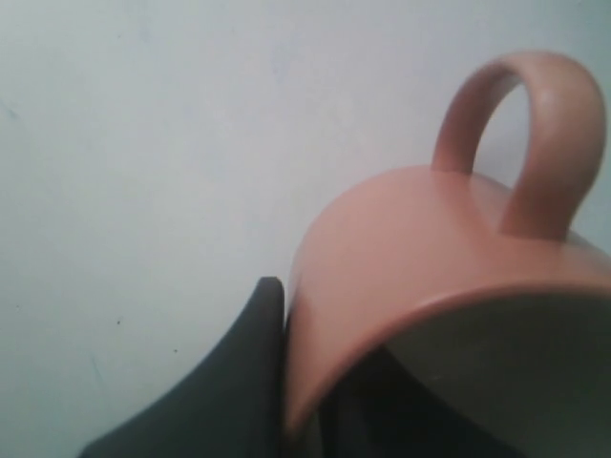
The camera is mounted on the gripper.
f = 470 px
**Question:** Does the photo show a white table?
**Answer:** Yes.

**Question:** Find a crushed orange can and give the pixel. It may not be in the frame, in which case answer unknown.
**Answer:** unknown

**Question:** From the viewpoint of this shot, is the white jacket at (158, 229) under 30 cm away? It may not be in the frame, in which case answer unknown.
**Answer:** unknown

